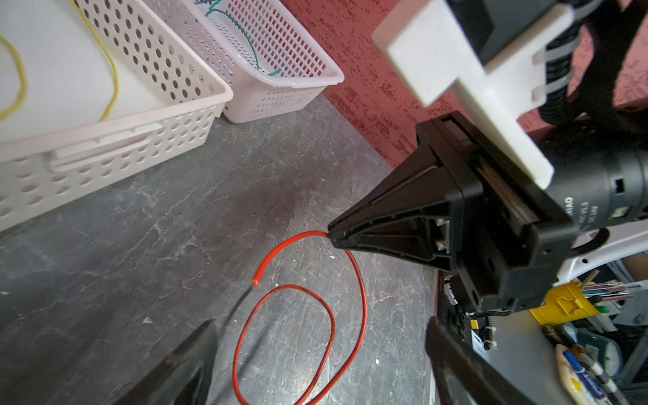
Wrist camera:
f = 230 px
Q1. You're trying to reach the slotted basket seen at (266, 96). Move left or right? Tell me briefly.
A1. Confirmed: left.

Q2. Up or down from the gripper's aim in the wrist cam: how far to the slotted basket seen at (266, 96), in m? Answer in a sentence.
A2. It's 0.067 meters up.

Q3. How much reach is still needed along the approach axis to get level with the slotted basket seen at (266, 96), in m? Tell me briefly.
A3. 0.275 meters or so.

